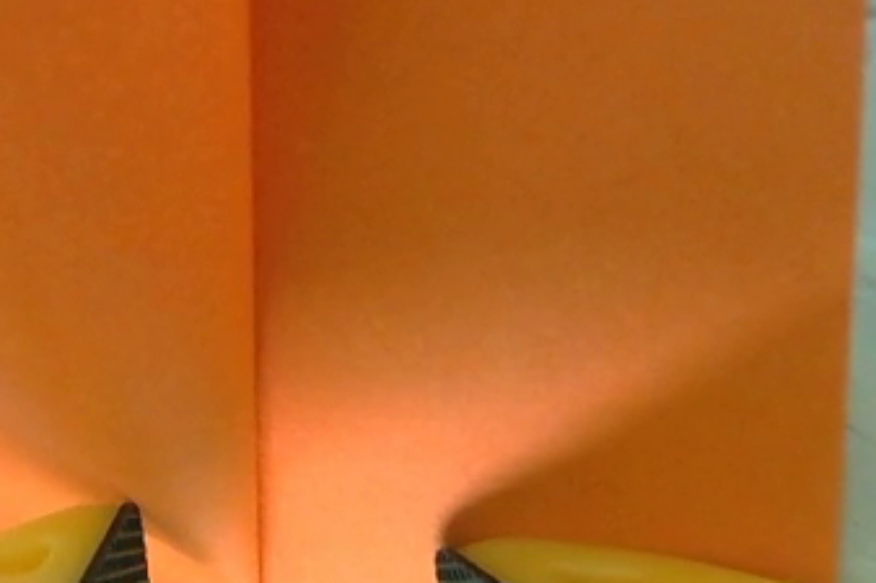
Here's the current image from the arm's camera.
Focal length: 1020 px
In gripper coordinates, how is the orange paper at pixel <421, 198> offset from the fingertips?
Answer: Head 0.6 cm right, 4.5 cm up and 1.5 cm back.
